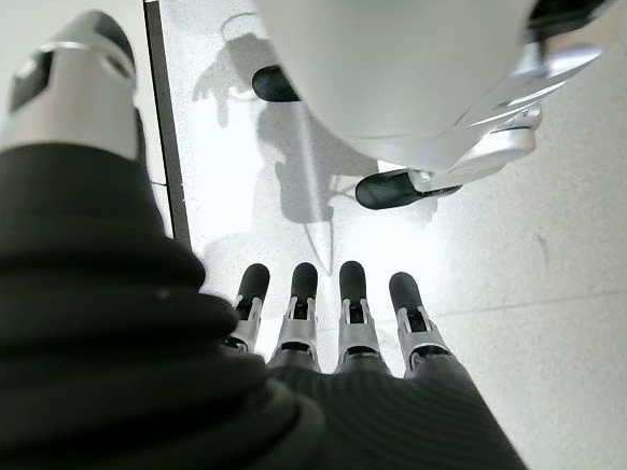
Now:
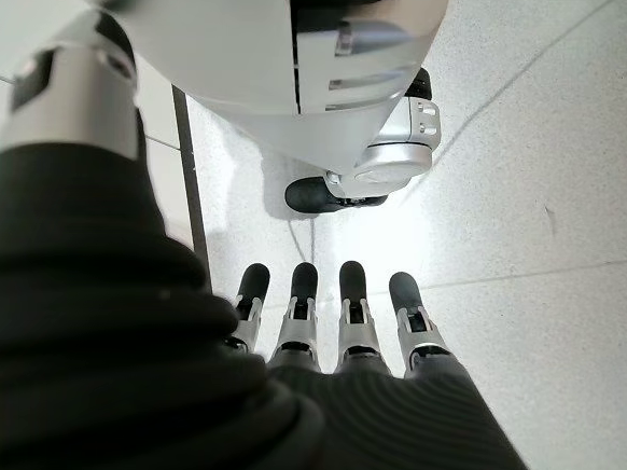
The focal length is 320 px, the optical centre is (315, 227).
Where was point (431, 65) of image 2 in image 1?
hidden
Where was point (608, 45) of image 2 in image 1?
[598, 70]
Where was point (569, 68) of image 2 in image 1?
[558, 94]
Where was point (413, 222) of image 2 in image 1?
[401, 252]
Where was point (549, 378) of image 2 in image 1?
[547, 413]
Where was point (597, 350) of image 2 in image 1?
[596, 384]
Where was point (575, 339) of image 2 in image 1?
[573, 371]
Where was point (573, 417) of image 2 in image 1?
[573, 453]
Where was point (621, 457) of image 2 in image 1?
out of view
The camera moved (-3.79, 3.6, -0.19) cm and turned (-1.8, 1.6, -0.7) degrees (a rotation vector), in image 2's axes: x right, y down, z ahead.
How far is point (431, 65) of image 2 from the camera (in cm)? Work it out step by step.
Same point in image 1: hidden, so can't triangulate
Depth by eye ≈ 55.6 cm
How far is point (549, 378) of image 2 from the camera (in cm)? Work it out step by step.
Same point in image 1: (547, 413)
Lens distortion: small
Corrected for the turn = (547, 413) rotated by (1.8, -1.6, 0.7) degrees = (528, 399)
Disparity in x = 528 - 549 = -21 px
Pixels from centre = 528 - 315 = 213 px
Depth = (focal length × move right - pixels from centre × move ahead) / disparity = (320 × (-3.79) - 213 × (-0.19)) / (-21) = (-1212.8 - (-40.47)) / (-21) = -1172.33 / (-21) = 55.8 cm
